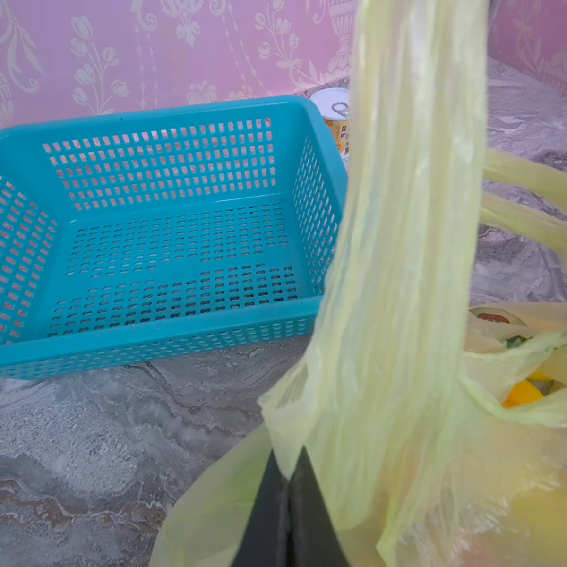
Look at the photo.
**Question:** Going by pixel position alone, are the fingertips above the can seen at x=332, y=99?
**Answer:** no

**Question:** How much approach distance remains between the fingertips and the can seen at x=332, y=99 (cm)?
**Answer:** ~43.2cm

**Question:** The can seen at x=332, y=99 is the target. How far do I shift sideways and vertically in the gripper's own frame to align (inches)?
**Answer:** right: 2.5in / up: 3.8in

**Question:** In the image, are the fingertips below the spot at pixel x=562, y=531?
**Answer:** no

